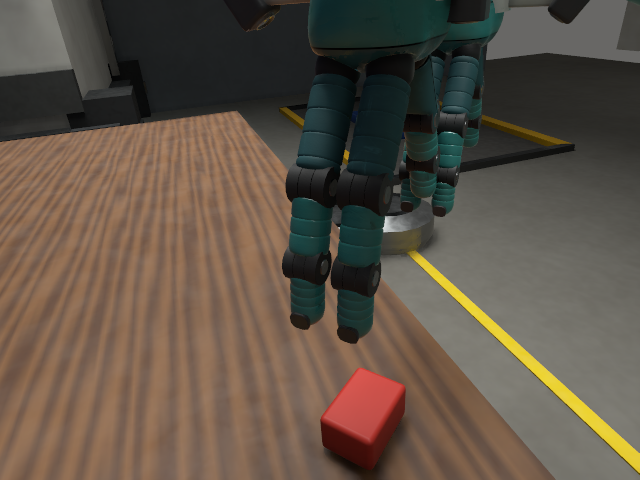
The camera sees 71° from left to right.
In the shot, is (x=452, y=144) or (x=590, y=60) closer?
(x=452, y=144)

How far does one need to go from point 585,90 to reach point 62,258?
5.96 m

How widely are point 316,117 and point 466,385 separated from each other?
0.28m

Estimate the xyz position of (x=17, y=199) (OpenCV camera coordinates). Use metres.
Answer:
(-0.553, -0.074, 0.813)

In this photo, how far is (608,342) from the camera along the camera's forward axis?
158.4 centimetres

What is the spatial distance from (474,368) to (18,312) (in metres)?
1.38

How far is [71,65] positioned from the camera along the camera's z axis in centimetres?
294.2

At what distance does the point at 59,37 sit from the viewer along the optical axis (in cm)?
285.1

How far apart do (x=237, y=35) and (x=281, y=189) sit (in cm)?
534.9

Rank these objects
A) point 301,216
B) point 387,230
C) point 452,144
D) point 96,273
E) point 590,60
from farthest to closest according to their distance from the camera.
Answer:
point 590,60, point 387,230, point 96,273, point 452,144, point 301,216

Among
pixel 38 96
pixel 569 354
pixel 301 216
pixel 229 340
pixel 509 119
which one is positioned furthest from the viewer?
pixel 509 119

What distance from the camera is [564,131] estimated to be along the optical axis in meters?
3.81

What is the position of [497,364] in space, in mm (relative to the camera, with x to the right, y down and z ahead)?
(609, 427, 1525)

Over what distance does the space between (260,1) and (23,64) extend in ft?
11.14

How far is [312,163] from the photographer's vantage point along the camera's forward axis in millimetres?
177

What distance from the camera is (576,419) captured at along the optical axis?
4.316 ft

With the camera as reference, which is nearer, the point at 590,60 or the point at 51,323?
the point at 51,323

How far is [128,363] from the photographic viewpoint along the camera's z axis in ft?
1.37

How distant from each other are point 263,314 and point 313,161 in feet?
1.05

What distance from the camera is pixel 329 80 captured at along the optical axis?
0.585 feet

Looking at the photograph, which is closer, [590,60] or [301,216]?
[301,216]

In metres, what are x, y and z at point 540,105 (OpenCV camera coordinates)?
(2.312, -1.410, 4.663)

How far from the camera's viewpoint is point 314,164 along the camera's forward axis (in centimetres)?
17.7
